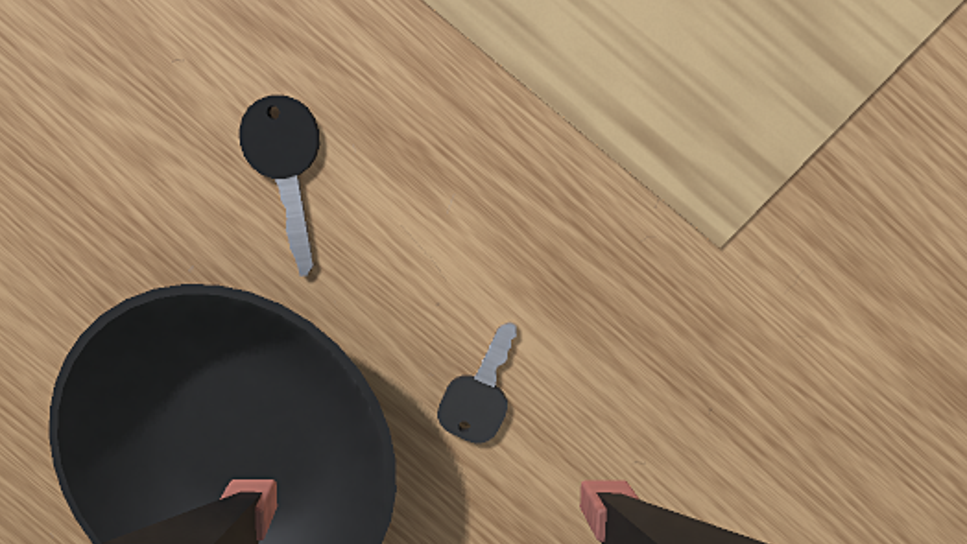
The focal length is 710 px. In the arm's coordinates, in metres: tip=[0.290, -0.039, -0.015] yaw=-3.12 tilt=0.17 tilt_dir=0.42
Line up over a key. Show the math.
Key: at (478, 395)
Where the gripper would land: (456, 389)
Offset right in the image ≈ 0.007 m
Offset up in the image ≈ -0.002 m
Image right, in the arm's axes = (cos(yaw), sin(yaw)) = (cos(-3.12), sin(-3.12)) = (-1.000, -0.022)
Image up, in the arm's axes = (-sin(yaw), cos(yaw)) = (0.022, -1.000)
Move = offset right * image right + offset up * image up = 0.007 * (-1.000, -0.022) + (-0.002) * (0.022, -1.000) = (-0.007, 0.002) m
Goal = tip + move = (0.290, -0.039) + (-0.007, 0.002) = (0.283, -0.037) m
Distance to move = sqrt((-0.007)^2 + 0.002^2) = 0.007 m
Already lined up (within 0.02 m)? 0.007 < 0.02, so yes
